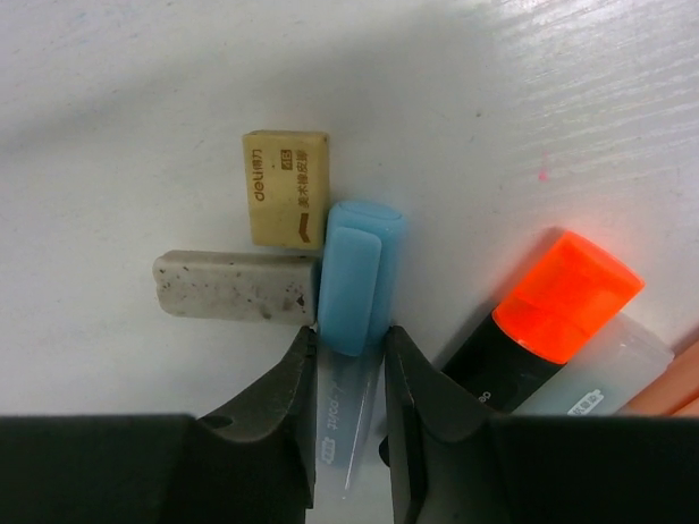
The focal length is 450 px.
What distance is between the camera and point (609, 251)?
0.401ft

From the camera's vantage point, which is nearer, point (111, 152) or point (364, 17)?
point (364, 17)

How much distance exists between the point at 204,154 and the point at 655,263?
134mm

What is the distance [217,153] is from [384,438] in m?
0.112

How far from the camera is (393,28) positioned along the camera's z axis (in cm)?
11.2

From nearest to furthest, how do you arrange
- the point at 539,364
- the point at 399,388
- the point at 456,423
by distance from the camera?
the point at 456,423 < the point at 399,388 < the point at 539,364

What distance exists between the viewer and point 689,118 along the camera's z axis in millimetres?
106

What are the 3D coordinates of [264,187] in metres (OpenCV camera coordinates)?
(-0.023, -0.020, 0.124)

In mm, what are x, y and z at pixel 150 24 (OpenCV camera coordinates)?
(-55, -65, 123)

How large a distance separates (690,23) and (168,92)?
133 mm

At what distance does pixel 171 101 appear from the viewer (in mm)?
131

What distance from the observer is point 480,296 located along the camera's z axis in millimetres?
135

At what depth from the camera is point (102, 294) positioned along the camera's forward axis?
165mm

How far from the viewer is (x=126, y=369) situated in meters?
0.178

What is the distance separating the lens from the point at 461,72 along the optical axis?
0.113m

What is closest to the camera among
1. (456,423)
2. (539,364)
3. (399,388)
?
(456,423)

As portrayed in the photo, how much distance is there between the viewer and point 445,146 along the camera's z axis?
0.395ft

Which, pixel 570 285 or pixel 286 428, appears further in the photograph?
pixel 570 285

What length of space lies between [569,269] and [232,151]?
0.099 meters

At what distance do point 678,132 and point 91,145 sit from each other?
0.545 feet

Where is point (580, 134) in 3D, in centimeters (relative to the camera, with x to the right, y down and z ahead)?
(5.9, -3.3, 11.3)

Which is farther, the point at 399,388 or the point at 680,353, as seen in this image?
the point at 680,353

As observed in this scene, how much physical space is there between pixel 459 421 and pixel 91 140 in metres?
0.137
